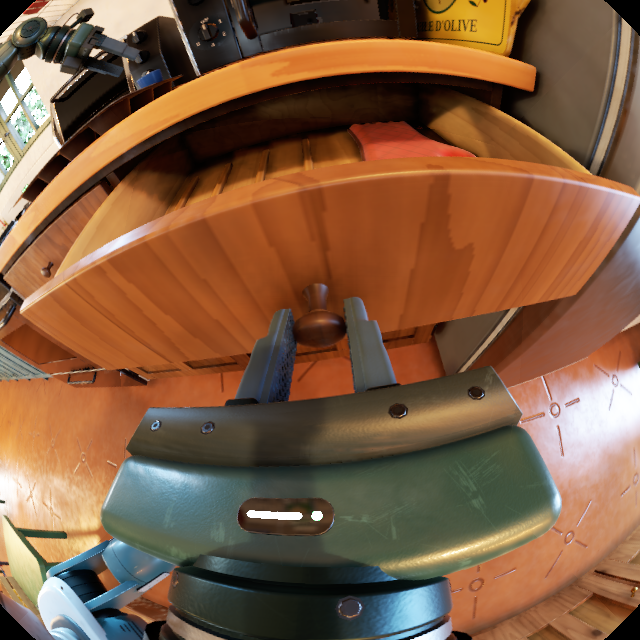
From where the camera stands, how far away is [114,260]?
109 millimetres

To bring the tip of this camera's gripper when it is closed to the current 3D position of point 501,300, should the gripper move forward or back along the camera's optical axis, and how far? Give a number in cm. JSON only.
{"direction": "forward", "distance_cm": 2.8}

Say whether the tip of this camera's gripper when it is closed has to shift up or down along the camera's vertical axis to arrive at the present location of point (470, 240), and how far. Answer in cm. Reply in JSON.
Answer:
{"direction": "up", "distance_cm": 4.3}

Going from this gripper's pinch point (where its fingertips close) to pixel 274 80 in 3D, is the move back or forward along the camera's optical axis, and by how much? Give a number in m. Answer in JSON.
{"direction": "forward", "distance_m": 0.025}

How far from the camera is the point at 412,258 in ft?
0.442

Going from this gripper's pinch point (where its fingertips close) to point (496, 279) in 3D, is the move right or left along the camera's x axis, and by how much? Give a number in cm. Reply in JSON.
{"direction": "right", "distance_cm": 12.8}

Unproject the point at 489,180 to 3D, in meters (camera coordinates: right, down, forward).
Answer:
(0.079, -0.065, 0.089)

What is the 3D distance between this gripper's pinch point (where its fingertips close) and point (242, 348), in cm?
9.1

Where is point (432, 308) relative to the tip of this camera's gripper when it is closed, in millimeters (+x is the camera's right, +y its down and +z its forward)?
(85, -7, 29)

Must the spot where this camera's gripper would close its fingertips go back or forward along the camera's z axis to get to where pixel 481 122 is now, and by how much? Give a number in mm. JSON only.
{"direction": "forward", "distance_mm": 85}

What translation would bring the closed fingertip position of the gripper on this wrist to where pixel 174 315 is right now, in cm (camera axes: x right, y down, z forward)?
(-10.1, -0.2, 0.7)

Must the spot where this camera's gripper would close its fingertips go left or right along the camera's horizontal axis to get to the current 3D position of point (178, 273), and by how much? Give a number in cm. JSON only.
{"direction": "left", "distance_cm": 7.8}

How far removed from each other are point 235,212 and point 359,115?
0.520 m

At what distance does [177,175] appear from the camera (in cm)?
40.9

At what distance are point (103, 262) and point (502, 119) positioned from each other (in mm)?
424

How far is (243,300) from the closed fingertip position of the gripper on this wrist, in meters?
0.049

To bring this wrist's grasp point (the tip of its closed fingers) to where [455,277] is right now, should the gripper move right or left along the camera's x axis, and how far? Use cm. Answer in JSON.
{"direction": "right", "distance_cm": 8.9}

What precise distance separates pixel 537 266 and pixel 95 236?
0.452m

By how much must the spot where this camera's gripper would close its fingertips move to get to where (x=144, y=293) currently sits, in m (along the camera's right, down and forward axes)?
(-0.111, -0.016, -0.016)

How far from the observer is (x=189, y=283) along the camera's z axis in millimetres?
135
